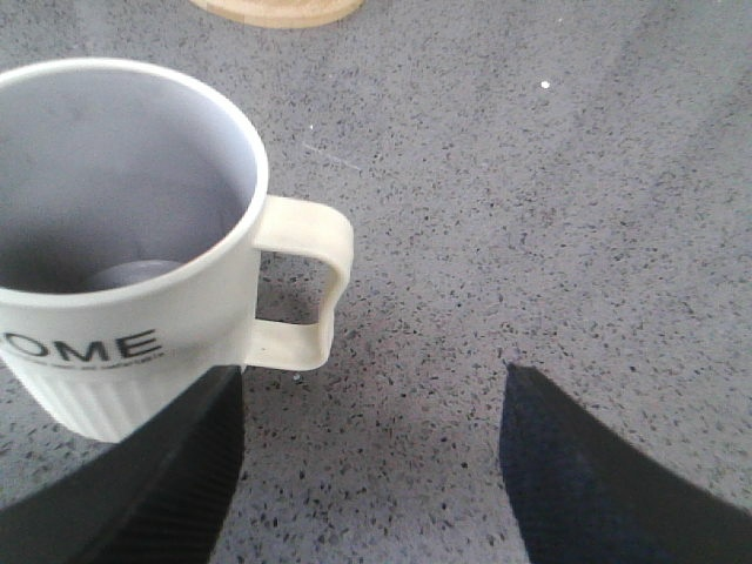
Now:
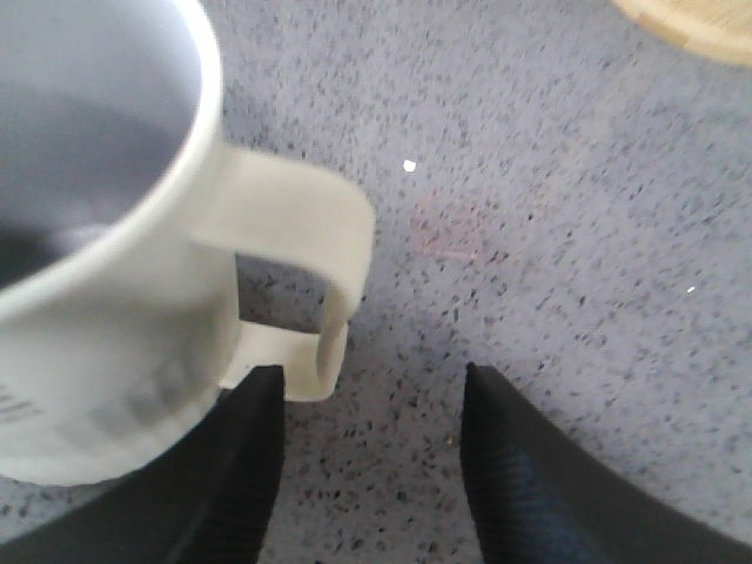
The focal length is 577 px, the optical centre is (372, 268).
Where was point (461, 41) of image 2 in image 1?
[56, 46]
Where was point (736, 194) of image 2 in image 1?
[280, 115]
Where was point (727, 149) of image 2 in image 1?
[276, 87]
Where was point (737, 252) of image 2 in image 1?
[277, 152]
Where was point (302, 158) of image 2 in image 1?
out of view
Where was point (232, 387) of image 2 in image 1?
on the gripper
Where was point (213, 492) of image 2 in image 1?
on the gripper
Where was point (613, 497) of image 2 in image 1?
on the gripper
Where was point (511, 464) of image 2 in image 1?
on the gripper
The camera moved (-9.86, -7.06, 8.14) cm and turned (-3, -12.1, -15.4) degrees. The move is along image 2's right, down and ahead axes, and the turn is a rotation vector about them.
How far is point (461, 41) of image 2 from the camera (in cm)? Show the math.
Match in image 1: (56, 46)
Lens distortion: small
With the camera's turn undone = (56, 46) rotated by (3, 12.1, 15.4) degrees = (261, -28)
Shift in x = 261 - 461 = -200 px
Pixels from centre = 261 - 372 = -111 px
Depth = (focal length × move right - pixels from centre × move ahead) / shift = (577 × (-9.86) - (-111) × 8.14) / (-200) = (-5689.22 - (-903.54)) / (-200) = -4785.68 / (-200) = 23.9 cm
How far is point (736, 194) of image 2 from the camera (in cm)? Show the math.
Match in image 1: (280, 115)
Lens distortion: small
With the camera's turn undone = (280, 115) rotated by (3, 12.1, 15.4) degrees = (449, 80)
Shift in x = 449 - 736 = -287 px
Pixels from centre = 449 - 372 = 77 px
Depth = (focal length × move right - pixels from centre × move ahead) / shift = (577 × (-9.86) - 77 × 8.14) / (-287) = (-5689.22 - 626.78) / (-287) = -6316 / (-287) = 22.0 cm
